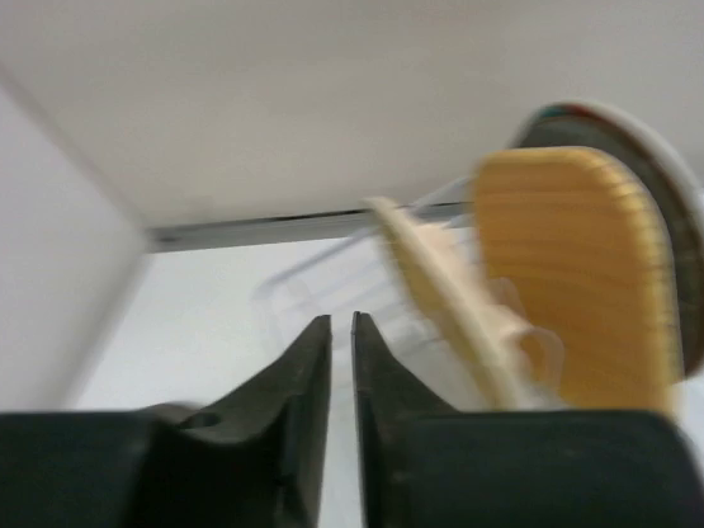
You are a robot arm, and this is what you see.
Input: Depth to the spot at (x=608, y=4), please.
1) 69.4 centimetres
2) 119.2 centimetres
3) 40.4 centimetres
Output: 3
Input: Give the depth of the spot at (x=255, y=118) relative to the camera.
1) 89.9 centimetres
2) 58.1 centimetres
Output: 2
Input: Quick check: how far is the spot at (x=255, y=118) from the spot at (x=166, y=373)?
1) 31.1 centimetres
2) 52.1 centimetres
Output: 1
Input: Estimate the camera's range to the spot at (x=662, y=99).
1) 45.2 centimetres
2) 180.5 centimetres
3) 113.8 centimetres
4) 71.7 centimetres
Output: 1
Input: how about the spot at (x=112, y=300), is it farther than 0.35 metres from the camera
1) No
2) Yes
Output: 2
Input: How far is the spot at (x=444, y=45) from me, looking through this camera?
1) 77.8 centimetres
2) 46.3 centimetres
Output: 2
